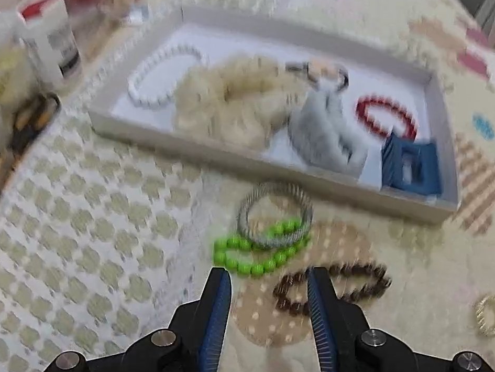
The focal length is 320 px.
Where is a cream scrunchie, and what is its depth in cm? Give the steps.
Position in the image: (239, 101)
Opposite edges: (179, 82), (290, 112)
Apparent span = √((290 - 179)² + (112 - 82)²) = 115 px
Actual span ≈ 10.0 cm
Distance from the camera = focal length · actual span / apparent span = 320 · 10.0 / 115 = 27.8 cm
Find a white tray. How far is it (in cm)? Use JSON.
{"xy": [222, 34], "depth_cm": 36.9}
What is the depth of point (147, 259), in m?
0.221
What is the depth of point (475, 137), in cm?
34.7
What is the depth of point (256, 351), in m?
0.200
